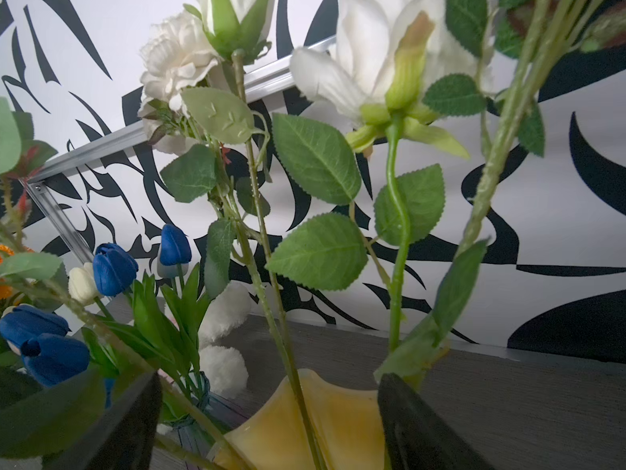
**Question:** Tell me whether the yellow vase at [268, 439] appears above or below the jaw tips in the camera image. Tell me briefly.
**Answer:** In the camera image, the yellow vase at [268, 439] is below the jaw tips.

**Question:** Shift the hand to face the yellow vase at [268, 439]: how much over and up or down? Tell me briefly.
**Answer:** Translate 1 centimeter to the left and 11 centimeters down.

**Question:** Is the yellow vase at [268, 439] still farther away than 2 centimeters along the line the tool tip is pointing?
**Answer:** Yes.

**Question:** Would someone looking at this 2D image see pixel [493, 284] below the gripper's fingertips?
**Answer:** No.

